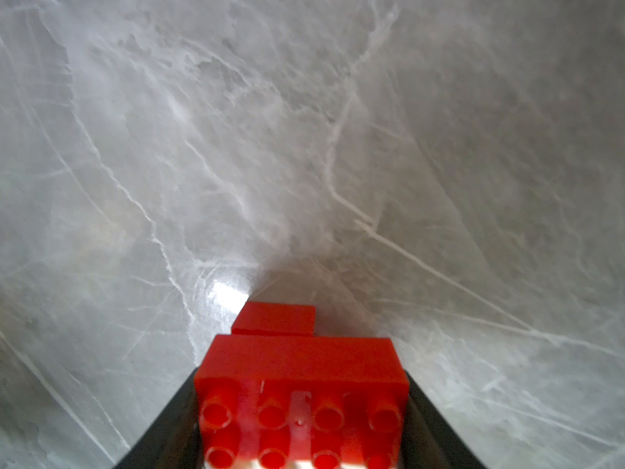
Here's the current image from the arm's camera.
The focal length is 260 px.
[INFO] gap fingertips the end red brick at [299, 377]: 2.0 centimetres
